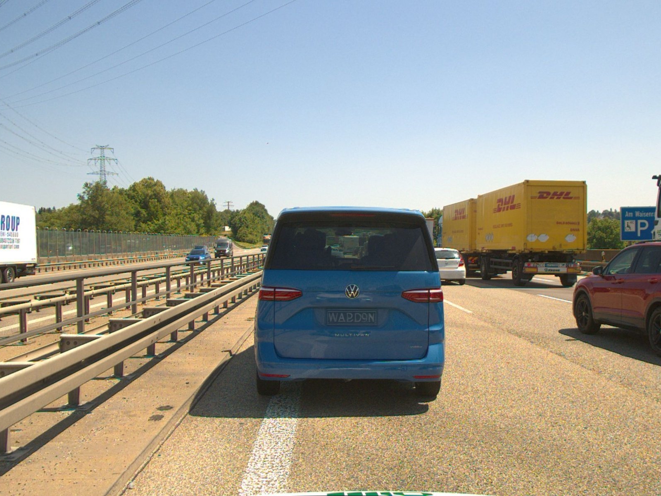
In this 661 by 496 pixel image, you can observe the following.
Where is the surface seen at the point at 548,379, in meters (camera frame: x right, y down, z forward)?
(2.51, 1.45, 7.66)

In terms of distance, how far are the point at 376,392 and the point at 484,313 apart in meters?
9.21

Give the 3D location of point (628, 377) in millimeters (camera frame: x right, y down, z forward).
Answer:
(3572, 1482, 7925)

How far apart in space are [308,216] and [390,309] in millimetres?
1120

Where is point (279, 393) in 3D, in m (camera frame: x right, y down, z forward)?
(-0.46, 1.25, 6.04)

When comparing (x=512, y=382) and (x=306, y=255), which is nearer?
(x=306, y=255)

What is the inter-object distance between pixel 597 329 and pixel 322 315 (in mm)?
7612

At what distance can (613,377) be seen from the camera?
7.93 m

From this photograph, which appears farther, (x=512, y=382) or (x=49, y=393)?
(x=512, y=382)

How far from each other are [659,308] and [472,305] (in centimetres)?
779

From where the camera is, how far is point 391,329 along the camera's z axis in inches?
241

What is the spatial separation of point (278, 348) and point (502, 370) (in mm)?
3437

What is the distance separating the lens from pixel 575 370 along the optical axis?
8299mm

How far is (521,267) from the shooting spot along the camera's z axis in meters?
26.8

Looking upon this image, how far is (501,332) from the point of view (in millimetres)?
11918

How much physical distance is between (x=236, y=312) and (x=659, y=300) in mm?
8282

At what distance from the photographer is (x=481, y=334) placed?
11660mm

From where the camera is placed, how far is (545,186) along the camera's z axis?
26256 mm

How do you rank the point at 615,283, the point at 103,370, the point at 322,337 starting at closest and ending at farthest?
the point at 103,370 → the point at 322,337 → the point at 615,283

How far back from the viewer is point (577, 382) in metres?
7.56

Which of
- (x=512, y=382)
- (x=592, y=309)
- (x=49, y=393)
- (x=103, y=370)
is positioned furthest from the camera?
(x=592, y=309)

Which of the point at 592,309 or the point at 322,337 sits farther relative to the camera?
the point at 592,309

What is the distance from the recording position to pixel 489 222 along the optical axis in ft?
102
